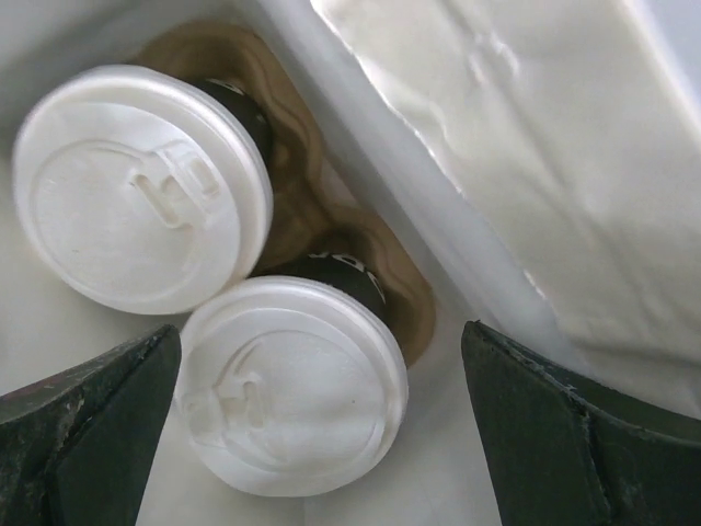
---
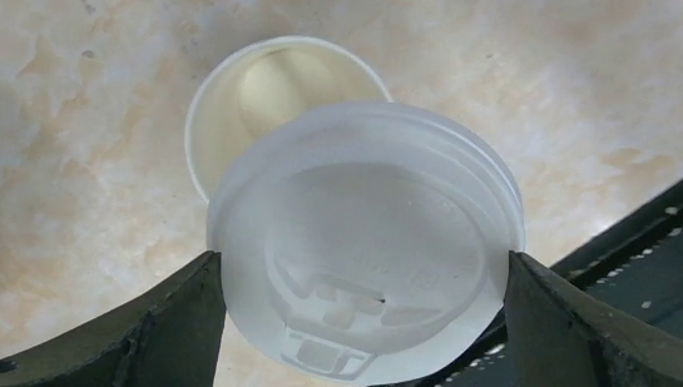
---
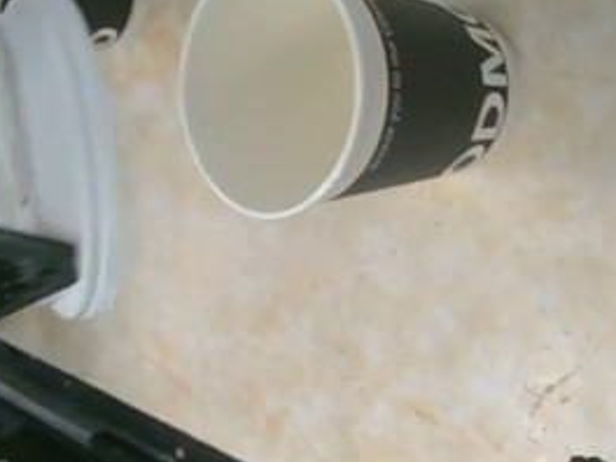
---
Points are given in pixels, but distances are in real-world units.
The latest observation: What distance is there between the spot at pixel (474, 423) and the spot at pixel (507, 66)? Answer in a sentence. The Euclidean distance from the spot at pixel (474, 423) to the spot at pixel (507, 66) measures 14.9 cm.
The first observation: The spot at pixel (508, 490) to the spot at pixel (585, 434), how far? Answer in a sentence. The spot at pixel (585, 434) lies at a distance from the spot at pixel (508, 490) of about 4.1 cm.
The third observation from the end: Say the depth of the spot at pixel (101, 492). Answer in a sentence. In camera coordinates, the spot at pixel (101, 492) has a depth of 9.5 cm.
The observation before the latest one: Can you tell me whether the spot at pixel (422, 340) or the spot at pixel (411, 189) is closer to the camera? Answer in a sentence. Checking the spot at pixel (422, 340) against the spot at pixel (411, 189), the one with less depth is the spot at pixel (411, 189).
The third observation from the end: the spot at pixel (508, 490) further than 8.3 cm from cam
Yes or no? Yes
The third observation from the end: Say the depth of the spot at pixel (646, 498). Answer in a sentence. From where the picture was taken, the spot at pixel (646, 498) is about 6.5 cm away.
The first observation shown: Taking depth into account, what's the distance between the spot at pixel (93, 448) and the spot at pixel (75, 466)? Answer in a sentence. The straight-line distance between the spot at pixel (93, 448) and the spot at pixel (75, 466) is 0.7 cm.
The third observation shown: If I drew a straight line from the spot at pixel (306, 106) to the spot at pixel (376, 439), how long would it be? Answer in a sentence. The Euclidean distance from the spot at pixel (306, 106) to the spot at pixel (376, 439) measures 18.2 cm.
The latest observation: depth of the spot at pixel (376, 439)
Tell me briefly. The spot at pixel (376, 439) sits 47.0 cm from the camera.
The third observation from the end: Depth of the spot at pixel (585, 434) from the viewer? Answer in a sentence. In camera coordinates, the spot at pixel (585, 434) has a depth of 8.0 cm.
